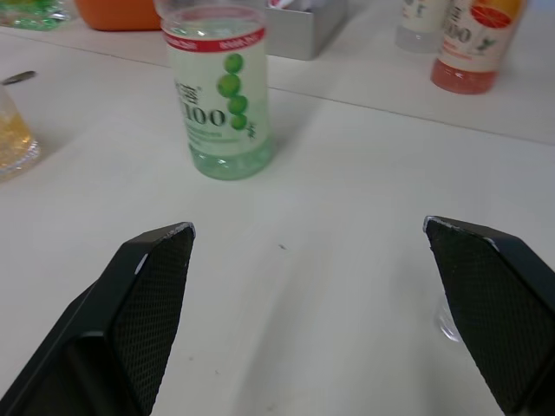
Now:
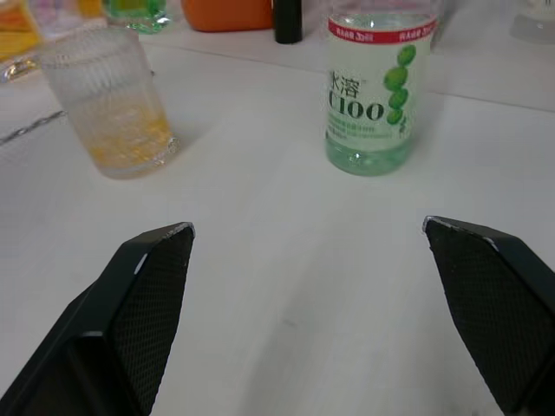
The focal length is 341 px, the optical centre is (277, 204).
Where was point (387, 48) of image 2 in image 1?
[211, 57]
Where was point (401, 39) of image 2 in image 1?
[222, 48]
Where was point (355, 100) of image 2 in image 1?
[196, 107]
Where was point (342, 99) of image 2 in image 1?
[186, 105]
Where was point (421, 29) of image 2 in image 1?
[242, 38]
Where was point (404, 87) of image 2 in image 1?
[240, 94]
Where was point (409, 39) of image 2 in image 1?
[232, 48]
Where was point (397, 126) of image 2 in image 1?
[245, 131]
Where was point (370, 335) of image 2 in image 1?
[187, 341]
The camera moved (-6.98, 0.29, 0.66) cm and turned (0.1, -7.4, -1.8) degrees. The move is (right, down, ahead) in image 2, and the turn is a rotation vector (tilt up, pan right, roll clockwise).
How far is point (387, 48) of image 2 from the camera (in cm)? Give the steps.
Match in image 1: (211, 57)
Lens distortion: small
Without the rotation = (211, 57) rotated by (-0.1, 7.4, 1.8) degrees = (260, 59)
Parallax in x = 260 - 387 = -127 px
Pixels from centre = 260 - 277 = -17 px
Depth = (focal length · move right - pixels from centre · move ahead) / parallax = (341 · (-6.98) - (-17) · 0.66) / (-127) = (-2380.18 - (-11.22)) / (-127) = -2368.96 / (-127) = 18.7 cm
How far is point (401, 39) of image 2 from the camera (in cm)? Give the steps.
Match in image 1: (222, 48)
Lens distortion: small
Without the rotation = (222, 48) rotated by (-0.1, 7.4, 1.8) degrees = (271, 50)
Parallax in x = 271 - 401 = -130 px
Pixels from centre = 271 - 277 = -6 px
Depth = (focal length · move right - pixels from centre · move ahead) / parallax = (341 · (-6.98) - (-6) · 0.66) / (-130) = (-2380.18 - (-3.96)) / (-130) = -2376.22 / (-130) = 18.3 cm
